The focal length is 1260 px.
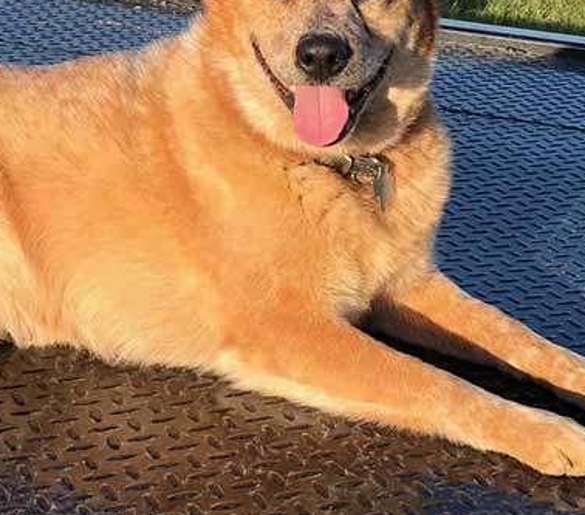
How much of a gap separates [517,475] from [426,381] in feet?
0.71

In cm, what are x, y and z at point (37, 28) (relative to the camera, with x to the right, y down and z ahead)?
(-86, -77, 418)

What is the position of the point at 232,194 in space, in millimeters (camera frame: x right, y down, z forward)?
(-114, -122, 2428)

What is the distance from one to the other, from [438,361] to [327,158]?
45cm

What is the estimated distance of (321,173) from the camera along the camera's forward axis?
8.05 feet

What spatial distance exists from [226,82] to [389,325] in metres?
0.59

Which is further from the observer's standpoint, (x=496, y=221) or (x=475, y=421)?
(x=496, y=221)

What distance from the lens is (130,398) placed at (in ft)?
7.37

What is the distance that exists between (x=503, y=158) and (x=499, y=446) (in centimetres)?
149

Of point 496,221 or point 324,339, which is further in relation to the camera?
point 496,221

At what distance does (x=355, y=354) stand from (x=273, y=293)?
0.66 ft

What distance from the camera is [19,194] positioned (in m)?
2.43

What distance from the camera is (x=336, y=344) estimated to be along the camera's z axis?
228 cm

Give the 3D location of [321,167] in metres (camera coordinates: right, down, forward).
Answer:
(0.05, -0.17, 2.46)

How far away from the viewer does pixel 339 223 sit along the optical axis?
2419mm

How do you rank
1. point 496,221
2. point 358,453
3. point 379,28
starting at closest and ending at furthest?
point 358,453 → point 379,28 → point 496,221

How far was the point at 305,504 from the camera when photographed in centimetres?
196

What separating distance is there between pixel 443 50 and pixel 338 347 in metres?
2.41

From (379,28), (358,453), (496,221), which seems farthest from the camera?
(496,221)

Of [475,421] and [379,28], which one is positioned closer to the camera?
[475,421]

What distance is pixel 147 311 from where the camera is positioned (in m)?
2.37

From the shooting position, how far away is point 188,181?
2.46m

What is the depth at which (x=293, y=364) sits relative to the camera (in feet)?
7.45
